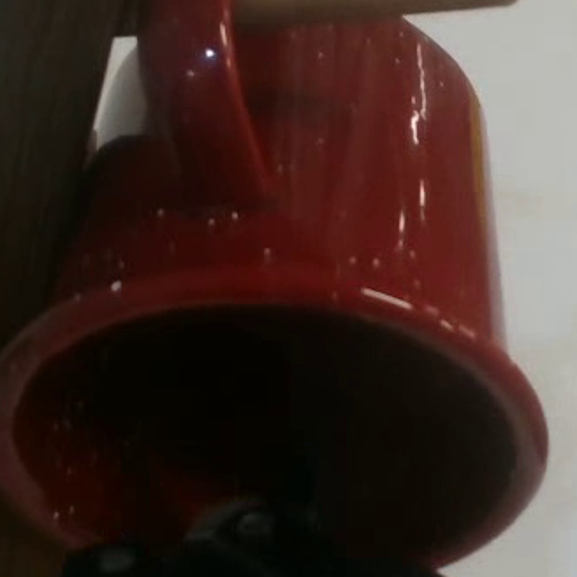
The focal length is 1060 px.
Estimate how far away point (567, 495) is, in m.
0.310
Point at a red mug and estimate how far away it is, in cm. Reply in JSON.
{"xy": [271, 326], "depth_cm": 24.3}
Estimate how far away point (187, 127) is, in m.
0.162
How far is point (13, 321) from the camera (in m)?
0.219
